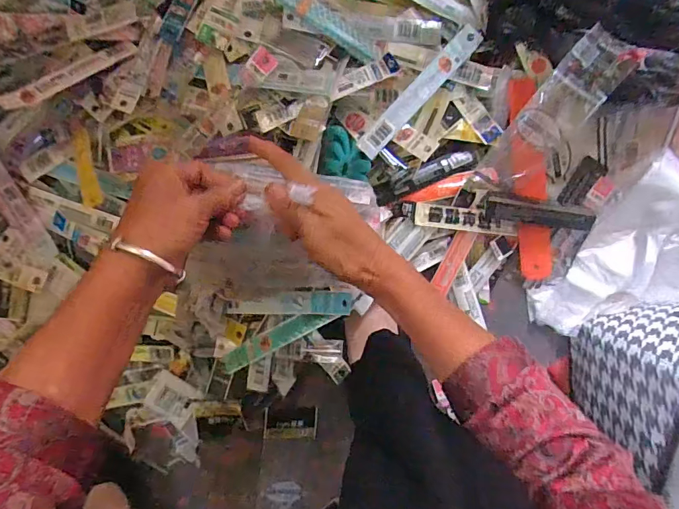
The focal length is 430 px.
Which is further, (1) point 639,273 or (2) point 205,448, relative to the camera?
(2) point 205,448

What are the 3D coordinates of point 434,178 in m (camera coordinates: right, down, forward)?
(0.109, -0.088, 0.492)

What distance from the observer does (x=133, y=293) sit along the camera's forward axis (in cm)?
26.8

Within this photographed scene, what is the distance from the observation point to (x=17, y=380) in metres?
0.22

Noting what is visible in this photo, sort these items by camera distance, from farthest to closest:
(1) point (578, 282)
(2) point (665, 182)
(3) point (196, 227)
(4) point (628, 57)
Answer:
(1) point (578, 282) → (2) point (665, 182) → (4) point (628, 57) → (3) point (196, 227)

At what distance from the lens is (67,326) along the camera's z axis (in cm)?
23.9

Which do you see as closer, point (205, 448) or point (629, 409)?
point (629, 409)

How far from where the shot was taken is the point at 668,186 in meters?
0.46

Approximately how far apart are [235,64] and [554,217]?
1.338 ft

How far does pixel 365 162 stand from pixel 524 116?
0.580ft

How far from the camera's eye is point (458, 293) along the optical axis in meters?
0.53

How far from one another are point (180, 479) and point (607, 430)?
510 millimetres

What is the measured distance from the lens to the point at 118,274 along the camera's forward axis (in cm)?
26.3

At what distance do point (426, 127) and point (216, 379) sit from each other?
1.262 ft

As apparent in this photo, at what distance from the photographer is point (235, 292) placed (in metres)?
0.48

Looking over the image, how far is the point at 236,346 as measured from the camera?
1.632ft

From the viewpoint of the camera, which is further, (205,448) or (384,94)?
(205,448)

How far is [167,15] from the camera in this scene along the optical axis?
0.49 meters

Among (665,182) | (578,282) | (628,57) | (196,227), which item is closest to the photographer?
(196,227)

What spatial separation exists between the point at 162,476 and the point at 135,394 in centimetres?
11.4

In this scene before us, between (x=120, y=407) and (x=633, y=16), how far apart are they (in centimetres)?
74.5

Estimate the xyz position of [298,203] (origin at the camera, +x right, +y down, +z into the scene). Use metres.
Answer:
(-0.030, -0.037, 0.309)

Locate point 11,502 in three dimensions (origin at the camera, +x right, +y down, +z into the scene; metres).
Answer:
(-0.152, 0.115, 0.198)
